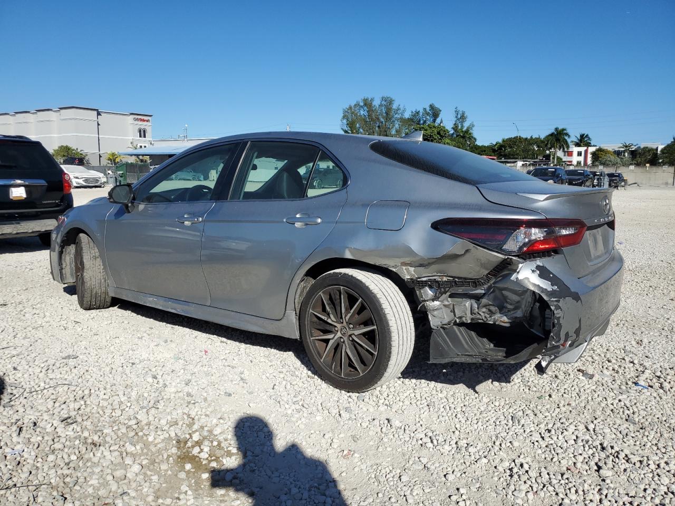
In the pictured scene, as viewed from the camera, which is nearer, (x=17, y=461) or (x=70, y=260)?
(x=17, y=461)

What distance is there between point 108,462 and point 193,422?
49 centimetres

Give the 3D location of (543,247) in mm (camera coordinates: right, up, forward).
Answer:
(1032, 25, 2668)

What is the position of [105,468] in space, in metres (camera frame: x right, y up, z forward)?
(-1.06, -0.98, 2.44)

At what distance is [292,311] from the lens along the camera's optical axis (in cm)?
341

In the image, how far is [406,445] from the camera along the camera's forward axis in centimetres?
271

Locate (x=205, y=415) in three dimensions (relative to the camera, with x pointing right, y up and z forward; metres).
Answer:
(-0.73, -0.90, 2.95)

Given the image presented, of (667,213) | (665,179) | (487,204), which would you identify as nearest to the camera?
(487,204)

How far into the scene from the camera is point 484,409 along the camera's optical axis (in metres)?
3.09

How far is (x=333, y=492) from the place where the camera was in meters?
2.33

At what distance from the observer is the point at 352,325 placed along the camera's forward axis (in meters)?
3.14

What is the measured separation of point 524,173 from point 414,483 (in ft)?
7.67

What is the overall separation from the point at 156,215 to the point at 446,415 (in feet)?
8.45

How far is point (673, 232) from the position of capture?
1160cm

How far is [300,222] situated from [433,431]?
4.70ft

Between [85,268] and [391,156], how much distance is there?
306 centimetres

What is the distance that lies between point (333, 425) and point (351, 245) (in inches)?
39.3

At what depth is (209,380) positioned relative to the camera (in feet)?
11.2

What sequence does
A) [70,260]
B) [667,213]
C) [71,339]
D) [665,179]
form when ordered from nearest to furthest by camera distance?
[71,339]
[70,260]
[667,213]
[665,179]

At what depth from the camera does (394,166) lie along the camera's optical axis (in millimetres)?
3143

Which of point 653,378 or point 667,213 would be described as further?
point 667,213

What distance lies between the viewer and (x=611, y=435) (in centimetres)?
279
